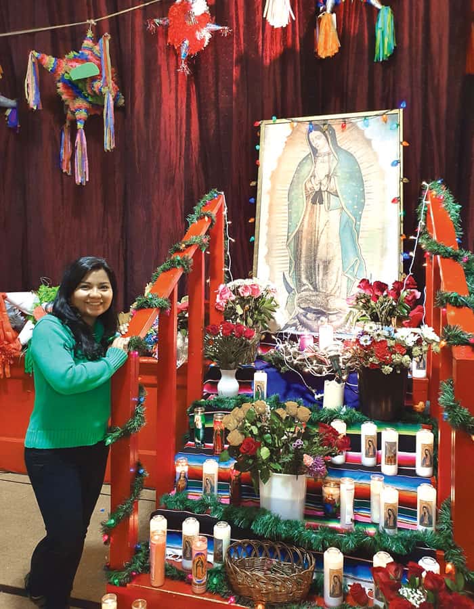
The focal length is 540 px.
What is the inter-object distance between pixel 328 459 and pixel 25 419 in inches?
83.2

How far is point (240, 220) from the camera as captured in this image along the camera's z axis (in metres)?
3.90

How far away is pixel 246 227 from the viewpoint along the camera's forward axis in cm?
390

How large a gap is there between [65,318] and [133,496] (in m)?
0.72

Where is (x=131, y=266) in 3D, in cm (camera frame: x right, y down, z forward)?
(-81, -29, 417)

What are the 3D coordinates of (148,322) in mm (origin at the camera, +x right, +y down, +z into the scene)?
(-346, 70, 2127)

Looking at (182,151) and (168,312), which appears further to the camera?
(182,151)

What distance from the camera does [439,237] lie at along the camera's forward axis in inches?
91.7

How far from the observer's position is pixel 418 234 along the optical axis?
3.23 meters

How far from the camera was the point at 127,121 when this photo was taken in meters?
4.09

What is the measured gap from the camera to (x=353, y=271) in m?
3.44

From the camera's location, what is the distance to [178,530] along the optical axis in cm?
215

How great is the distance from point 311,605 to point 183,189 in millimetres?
2976

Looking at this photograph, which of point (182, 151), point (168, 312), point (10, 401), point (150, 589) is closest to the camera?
point (150, 589)

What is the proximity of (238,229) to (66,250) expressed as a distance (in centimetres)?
144

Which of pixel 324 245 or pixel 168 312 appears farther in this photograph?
pixel 324 245

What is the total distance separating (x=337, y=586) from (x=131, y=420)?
0.90 meters

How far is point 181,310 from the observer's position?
3221mm

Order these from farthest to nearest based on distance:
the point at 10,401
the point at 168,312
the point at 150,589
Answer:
the point at 10,401 > the point at 168,312 > the point at 150,589

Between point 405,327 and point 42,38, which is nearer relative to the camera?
point 405,327

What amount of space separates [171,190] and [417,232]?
179cm

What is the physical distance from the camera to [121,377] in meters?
2.00

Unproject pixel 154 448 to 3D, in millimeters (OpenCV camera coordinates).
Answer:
(-471, 817, 3086)
